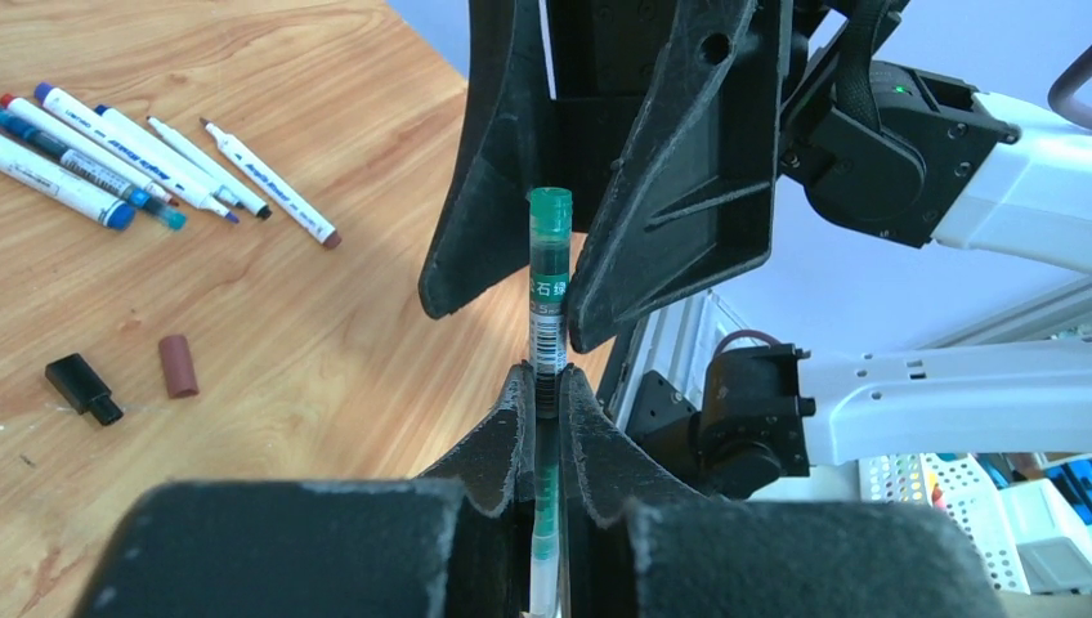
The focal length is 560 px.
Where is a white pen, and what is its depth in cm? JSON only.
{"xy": [244, 160], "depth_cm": 34.8}
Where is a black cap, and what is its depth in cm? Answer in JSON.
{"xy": [74, 379], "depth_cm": 23.7}
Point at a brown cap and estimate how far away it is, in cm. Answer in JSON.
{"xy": [175, 357], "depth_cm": 27.0}
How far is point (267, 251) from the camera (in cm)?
33.8
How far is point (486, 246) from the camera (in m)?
0.175
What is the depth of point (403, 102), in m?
0.491
